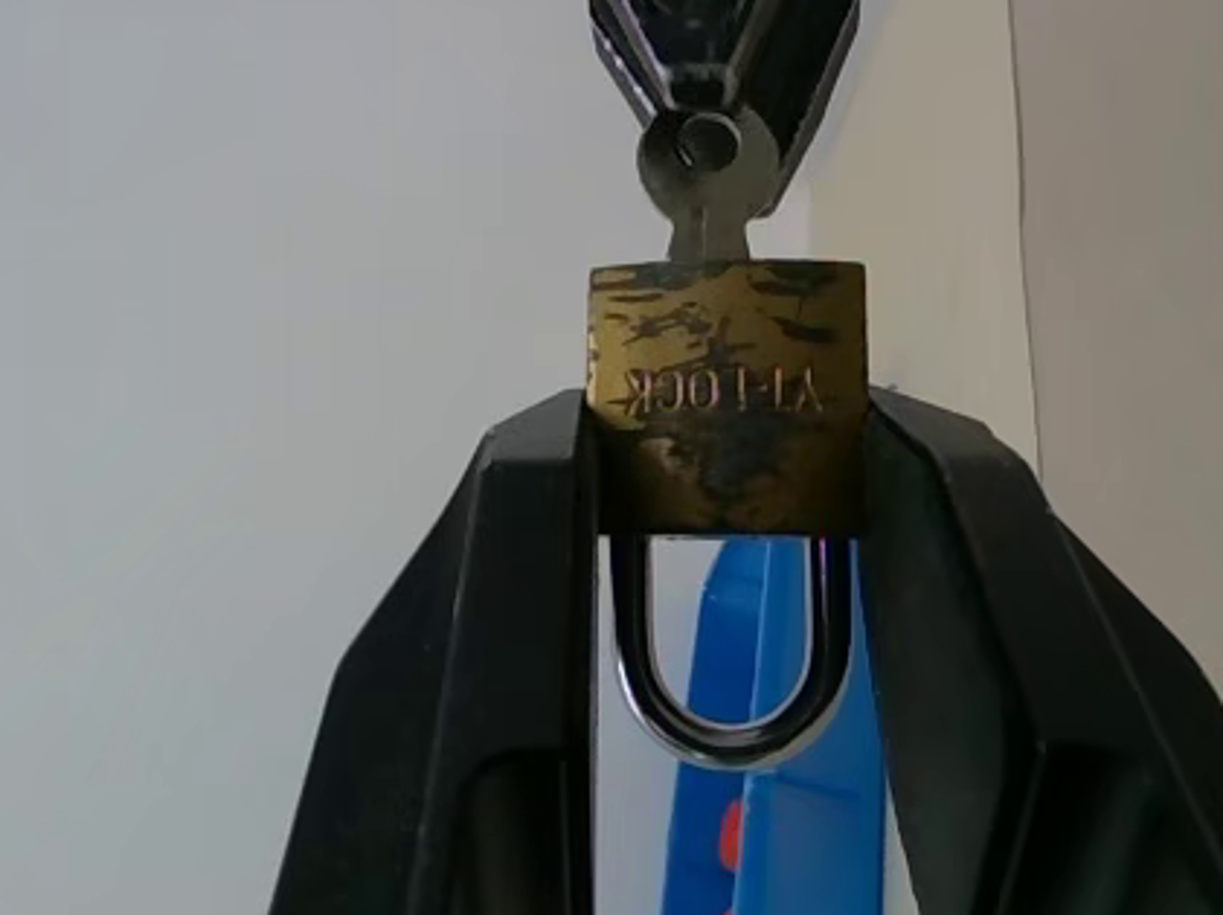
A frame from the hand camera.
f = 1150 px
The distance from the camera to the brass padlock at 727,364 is 9.4 centimeters.
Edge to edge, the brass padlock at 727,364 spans 2.3 centimeters.
